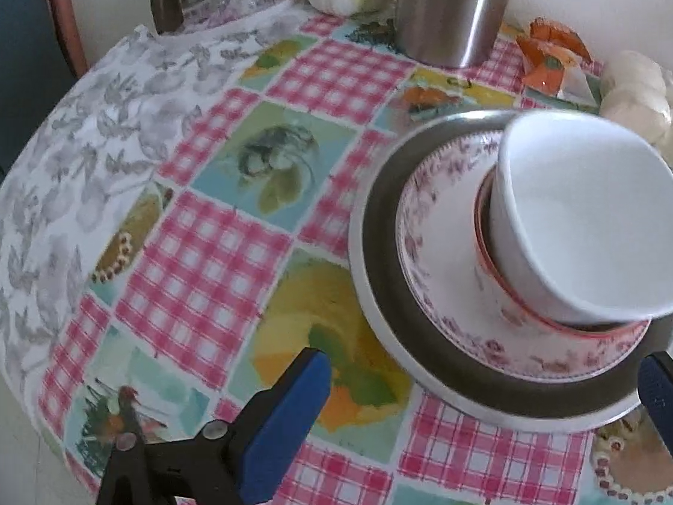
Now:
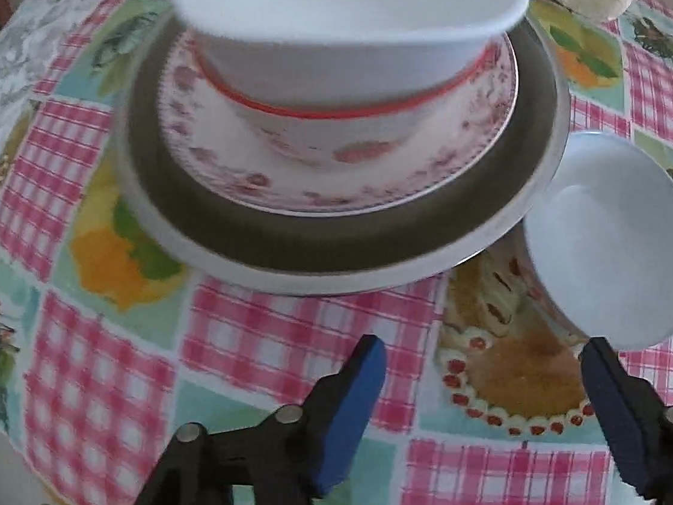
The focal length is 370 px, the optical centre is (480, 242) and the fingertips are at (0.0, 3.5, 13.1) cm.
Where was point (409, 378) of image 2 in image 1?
[574, 473]
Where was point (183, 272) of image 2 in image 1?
[400, 401]
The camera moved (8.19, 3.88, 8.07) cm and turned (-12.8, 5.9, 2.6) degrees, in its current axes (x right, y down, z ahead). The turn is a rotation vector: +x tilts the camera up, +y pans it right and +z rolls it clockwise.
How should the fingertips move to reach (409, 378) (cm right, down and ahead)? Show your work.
In image 1: (574, 473)
Lens distortion: too large to triangulate
Depth by eye ≈ 17.1 cm
Right of the camera ≈ -3.5 cm
Down from the camera ≈ 6.7 cm
Offset = (right, down, depth) - fingertips = (-3.5, 6.7, 17.1) - (0.0, 3.5, 13.1) = (-3.5, 3.2, 4.0) cm
If I closed now, would that point be between the fingertips? no
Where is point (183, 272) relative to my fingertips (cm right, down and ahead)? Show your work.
In image 1: (400, 401)
Lens distortion: too large to triangulate
Depth by eye ≈ 14.4 cm
Right of the camera ≈ -15.3 cm
Down from the camera ≈ 1.5 cm
Offset = (right, down, depth) - fingertips = (-15.3, 1.5, 14.4) - (0.0, 3.5, 13.1) = (-15.3, -2.0, 1.3) cm
If I closed now, would that point be between the fingertips? no
